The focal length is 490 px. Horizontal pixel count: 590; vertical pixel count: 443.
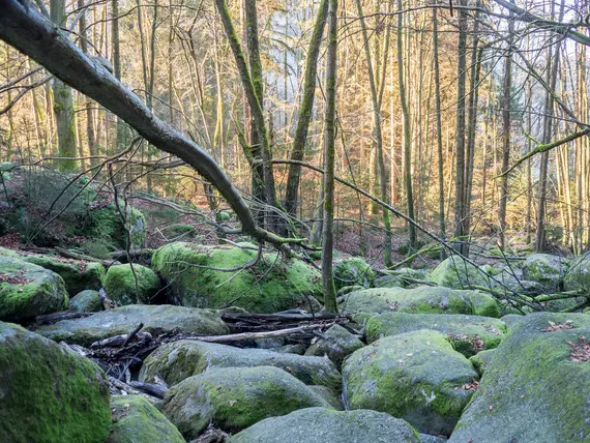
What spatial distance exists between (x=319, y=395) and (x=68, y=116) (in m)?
9.75

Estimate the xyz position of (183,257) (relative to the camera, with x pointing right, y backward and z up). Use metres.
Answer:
(-1.59, -7.04, -0.51)

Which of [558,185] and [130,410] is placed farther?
[558,185]

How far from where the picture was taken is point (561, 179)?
18.3 m

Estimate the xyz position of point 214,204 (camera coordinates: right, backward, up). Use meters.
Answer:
(-1.08, -6.63, 0.23)

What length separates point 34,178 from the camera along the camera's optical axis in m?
8.34

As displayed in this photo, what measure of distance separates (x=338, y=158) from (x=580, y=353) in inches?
815

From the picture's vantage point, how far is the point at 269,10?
57.4 ft

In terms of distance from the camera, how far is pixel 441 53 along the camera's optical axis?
15.5 metres

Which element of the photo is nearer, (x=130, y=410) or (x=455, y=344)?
(x=130, y=410)

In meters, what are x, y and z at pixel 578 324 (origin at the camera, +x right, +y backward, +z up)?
(1.94, -3.35, -0.70)

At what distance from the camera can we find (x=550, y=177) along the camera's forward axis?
1957cm

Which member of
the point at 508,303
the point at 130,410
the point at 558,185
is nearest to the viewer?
the point at 130,410

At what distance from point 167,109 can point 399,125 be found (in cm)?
1064

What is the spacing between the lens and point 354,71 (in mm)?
20321

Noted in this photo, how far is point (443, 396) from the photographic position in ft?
11.0

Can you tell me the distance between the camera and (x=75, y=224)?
8768mm

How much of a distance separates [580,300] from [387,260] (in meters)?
4.65

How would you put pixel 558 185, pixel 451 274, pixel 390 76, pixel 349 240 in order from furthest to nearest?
pixel 390 76 > pixel 558 185 > pixel 349 240 > pixel 451 274

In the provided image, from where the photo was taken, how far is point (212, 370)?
360cm

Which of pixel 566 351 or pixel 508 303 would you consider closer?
pixel 566 351

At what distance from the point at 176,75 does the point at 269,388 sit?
2075 centimetres

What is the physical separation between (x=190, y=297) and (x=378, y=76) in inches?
413
